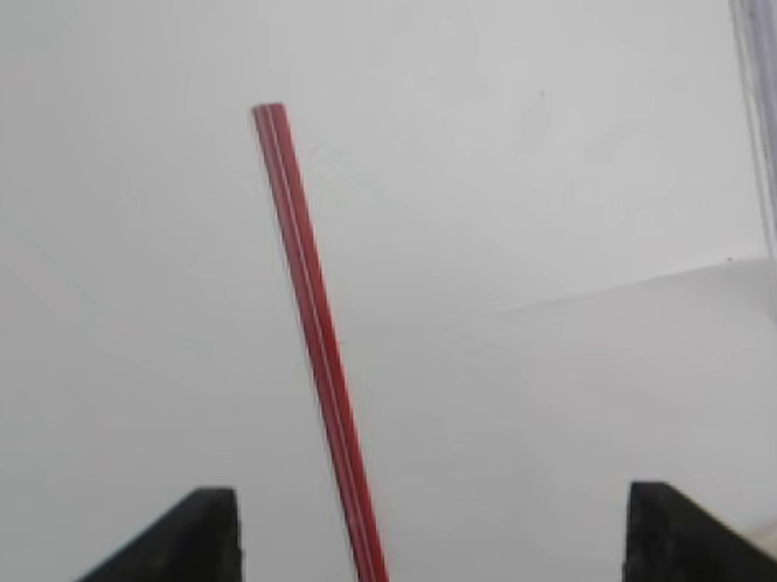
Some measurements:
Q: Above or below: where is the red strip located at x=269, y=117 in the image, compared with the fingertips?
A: above
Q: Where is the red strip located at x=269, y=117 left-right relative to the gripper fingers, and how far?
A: left 5.2 cm
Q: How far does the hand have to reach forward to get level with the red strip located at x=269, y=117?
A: approximately 18.3 cm
